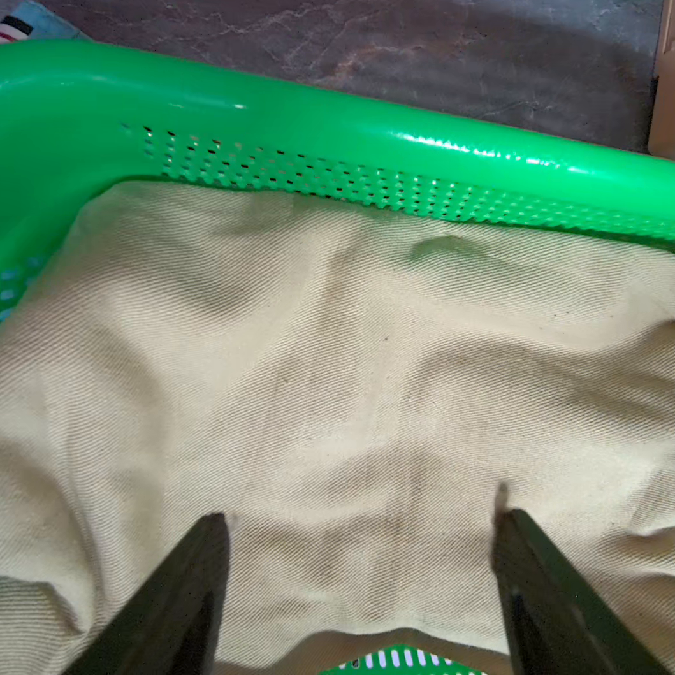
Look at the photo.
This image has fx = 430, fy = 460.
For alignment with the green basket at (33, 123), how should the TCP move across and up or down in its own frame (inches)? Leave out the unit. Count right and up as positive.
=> [-4.3, 2.7]
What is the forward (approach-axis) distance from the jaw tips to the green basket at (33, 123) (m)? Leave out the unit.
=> 0.087
